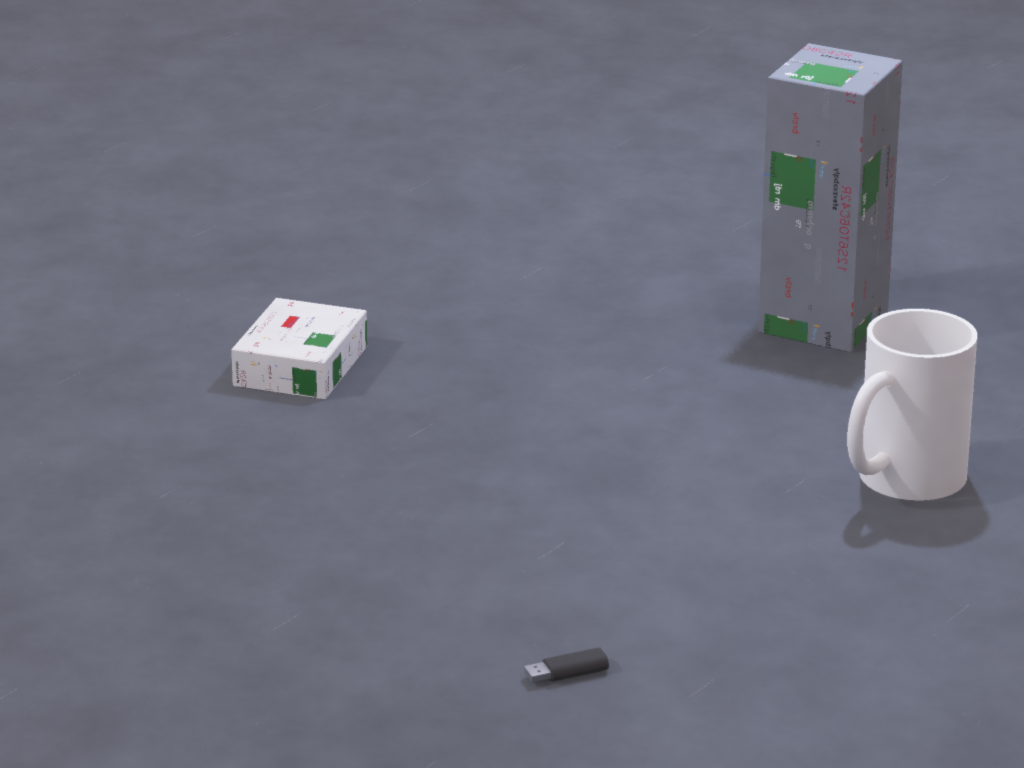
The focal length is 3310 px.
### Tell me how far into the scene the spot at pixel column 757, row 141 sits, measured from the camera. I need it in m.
2.62

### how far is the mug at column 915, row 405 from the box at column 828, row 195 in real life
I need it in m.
0.23

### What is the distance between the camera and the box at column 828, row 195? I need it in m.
2.25

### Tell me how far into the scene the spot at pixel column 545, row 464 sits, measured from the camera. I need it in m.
2.15

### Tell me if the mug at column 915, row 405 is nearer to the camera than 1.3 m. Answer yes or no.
No

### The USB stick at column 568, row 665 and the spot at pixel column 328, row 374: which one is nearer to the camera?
USB stick at column 568, row 665

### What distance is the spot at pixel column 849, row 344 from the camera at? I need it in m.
2.29

